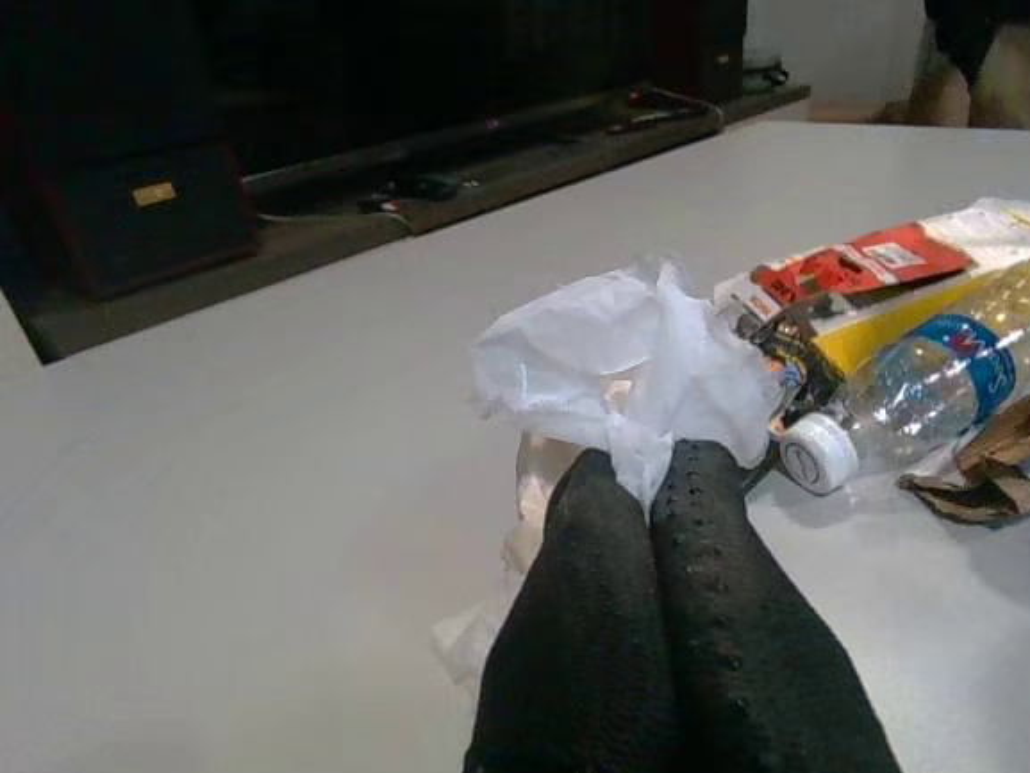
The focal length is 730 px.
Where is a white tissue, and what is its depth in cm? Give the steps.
Location: (548, 361)
Endpoints: (525, 430), (742, 341)
Span in the image = √((742 - 525)² + (430 - 341)²) = 235 px
Physical span ≈ 3.3 cm
Depth = focal length · physical span / span in the image = 730 · 3.3 / 235 = 10.3 cm
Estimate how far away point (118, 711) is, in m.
0.23
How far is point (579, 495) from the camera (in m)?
0.09
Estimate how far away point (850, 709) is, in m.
0.06
